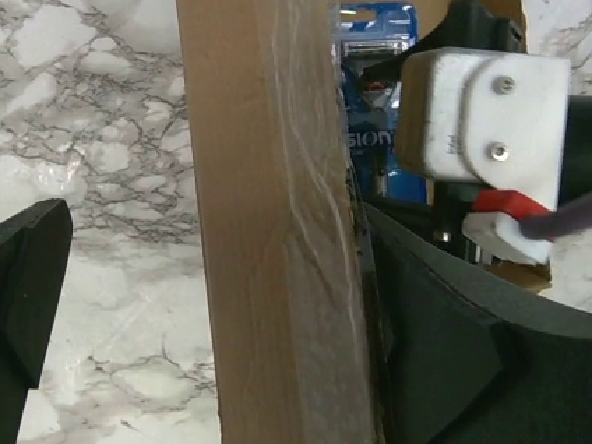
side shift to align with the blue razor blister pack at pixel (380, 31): 11.9 cm to the right.
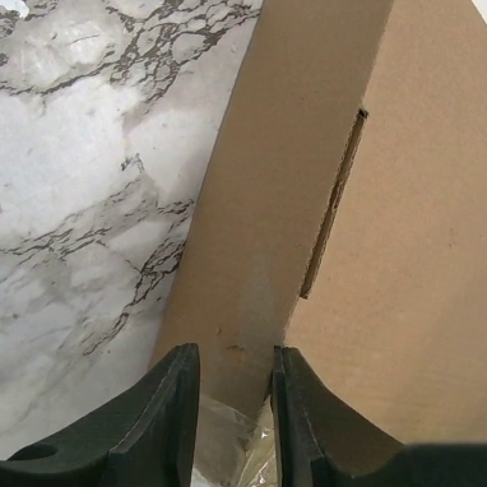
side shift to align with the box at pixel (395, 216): 5.4 cm to the right.
